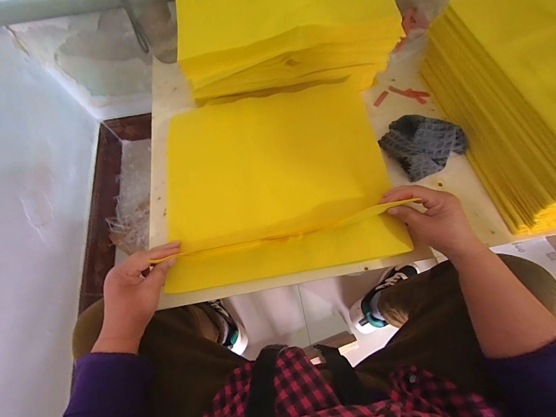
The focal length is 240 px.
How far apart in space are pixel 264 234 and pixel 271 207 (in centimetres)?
4.4

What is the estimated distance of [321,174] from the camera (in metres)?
0.39

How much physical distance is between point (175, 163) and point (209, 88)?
0.14 metres

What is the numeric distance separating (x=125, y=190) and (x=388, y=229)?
924 mm

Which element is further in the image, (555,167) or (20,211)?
(20,211)

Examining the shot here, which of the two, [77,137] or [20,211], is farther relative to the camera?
[77,137]

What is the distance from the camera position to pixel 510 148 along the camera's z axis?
0.35 metres

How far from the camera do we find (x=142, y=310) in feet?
0.97

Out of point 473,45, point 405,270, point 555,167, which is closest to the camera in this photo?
point 555,167

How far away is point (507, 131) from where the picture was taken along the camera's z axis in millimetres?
343

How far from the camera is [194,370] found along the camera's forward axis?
34.7cm

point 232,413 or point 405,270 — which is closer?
point 232,413

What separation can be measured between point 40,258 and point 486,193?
968mm

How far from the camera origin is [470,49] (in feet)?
1.20

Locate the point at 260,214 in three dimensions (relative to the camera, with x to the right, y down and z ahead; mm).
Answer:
(-27, 10, 367)

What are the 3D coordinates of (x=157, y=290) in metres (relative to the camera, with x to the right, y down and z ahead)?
(-0.158, 0.107, 0.312)

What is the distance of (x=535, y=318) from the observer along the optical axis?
10.24 inches

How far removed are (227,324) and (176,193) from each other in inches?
17.34

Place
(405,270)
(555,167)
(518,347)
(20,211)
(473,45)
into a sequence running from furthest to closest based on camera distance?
1. (405,270)
2. (20,211)
3. (473,45)
4. (555,167)
5. (518,347)

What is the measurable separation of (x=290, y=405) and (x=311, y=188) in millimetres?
275

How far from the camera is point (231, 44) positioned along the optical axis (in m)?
0.36

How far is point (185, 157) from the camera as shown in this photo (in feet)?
1.32

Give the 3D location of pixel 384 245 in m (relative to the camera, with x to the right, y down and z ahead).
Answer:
(0.155, 0.053, 0.346)
